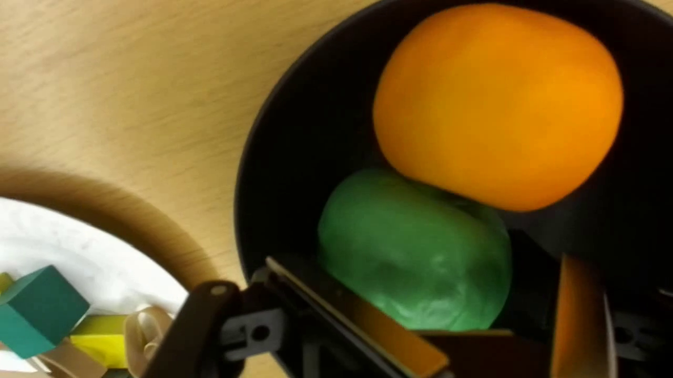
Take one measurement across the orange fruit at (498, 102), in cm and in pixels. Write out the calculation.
True span ≈ 7.5 cm
Endpoints: (387, 65), (612, 141)
Apparent span = √((612 - 387)² + (141 - 65)²) = 237 px
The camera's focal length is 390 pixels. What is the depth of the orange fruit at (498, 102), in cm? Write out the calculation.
Depth = focal length · true span / apparent span = 390 · 7.5 / 237 = 12.3 cm
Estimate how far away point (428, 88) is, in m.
0.12
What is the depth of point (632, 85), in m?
0.14
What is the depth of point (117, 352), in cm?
22.9
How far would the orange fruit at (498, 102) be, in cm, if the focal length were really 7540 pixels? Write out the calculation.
Depth = focal length · true span / apparent span = 7540 · 7.5 / 237 = 238.6 cm
